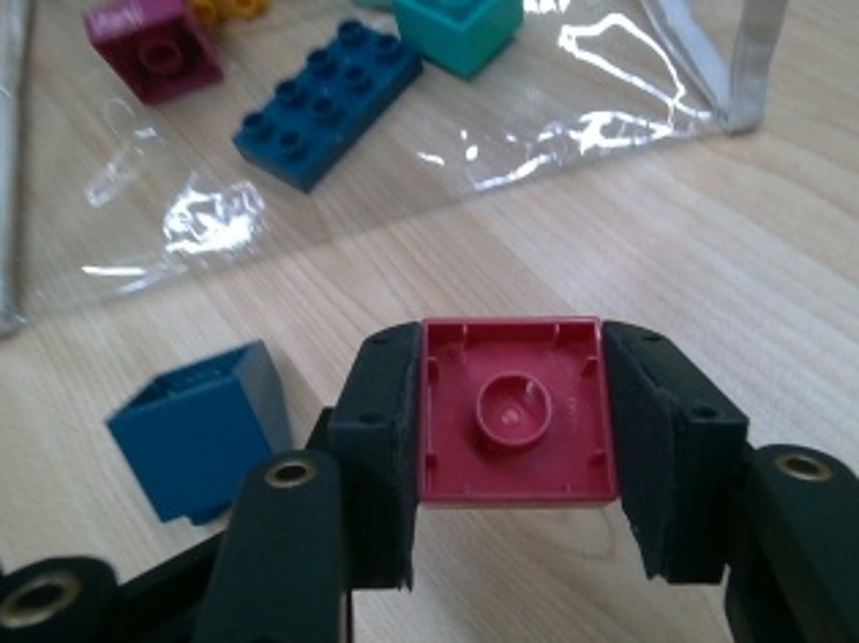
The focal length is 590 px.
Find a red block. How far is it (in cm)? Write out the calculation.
Location: (514, 390)
Edges: (516, 320), (516, 502)
Size in the image = 502 - 320 = 182 px
True size ≈ 2.8 cm
Depth = focal length × true size / size in the image = 590 × 2.8 / 182 = 9.1 cm
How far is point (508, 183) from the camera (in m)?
0.185
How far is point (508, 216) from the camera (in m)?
0.180
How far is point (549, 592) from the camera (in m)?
0.135
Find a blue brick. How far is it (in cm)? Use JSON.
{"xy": [293, 140], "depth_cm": 18.8}
